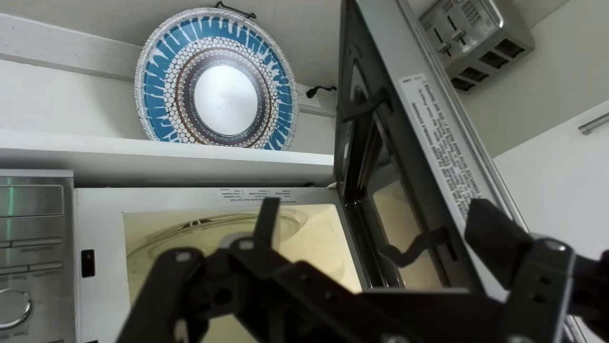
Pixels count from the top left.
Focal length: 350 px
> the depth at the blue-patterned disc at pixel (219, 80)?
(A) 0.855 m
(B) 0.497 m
A
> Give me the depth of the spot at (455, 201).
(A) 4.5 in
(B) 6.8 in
B
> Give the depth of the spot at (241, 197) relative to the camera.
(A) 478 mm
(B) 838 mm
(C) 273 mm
A
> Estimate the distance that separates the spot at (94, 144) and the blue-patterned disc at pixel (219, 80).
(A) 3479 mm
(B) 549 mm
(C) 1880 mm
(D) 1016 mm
B
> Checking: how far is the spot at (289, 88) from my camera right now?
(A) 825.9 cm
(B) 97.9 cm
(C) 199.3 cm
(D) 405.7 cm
B
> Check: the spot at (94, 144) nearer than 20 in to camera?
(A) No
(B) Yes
B
